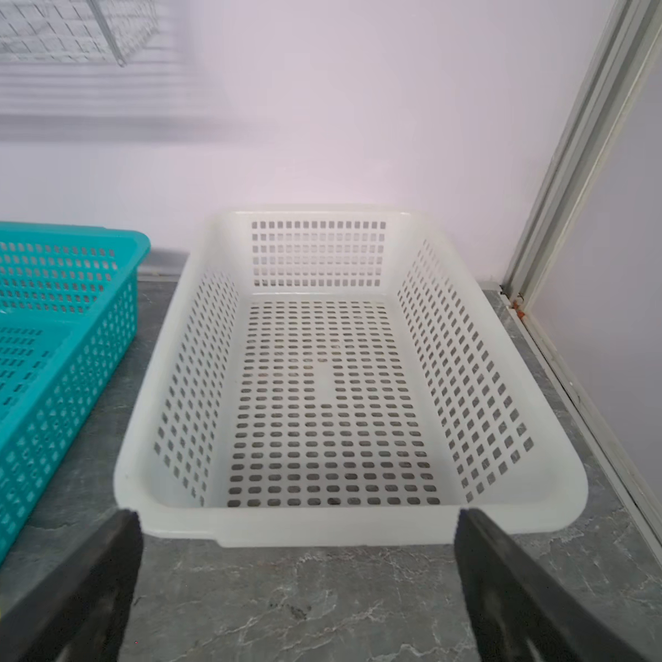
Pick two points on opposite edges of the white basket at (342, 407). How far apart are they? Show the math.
Actual span ≈ 26.2 cm
Edge pixels: (145, 378), (530, 373)
Span in the image = √((530 - 145)² + (378 - 373)²) = 385 px
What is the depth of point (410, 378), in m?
0.381
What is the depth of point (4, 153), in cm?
45.8
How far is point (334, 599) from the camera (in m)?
0.252
